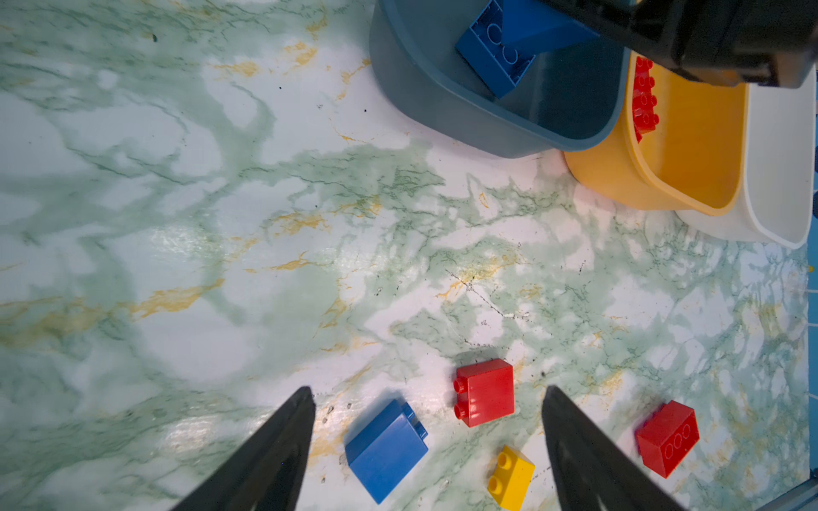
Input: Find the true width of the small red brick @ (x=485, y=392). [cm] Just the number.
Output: 4
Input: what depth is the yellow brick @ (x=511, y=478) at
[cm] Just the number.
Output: 20
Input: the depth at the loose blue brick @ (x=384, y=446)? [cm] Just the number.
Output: 17
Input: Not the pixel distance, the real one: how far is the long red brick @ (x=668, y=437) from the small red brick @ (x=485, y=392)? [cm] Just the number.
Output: 21
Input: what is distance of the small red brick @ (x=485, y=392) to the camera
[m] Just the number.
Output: 0.20
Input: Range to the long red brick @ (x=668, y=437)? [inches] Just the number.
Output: 11
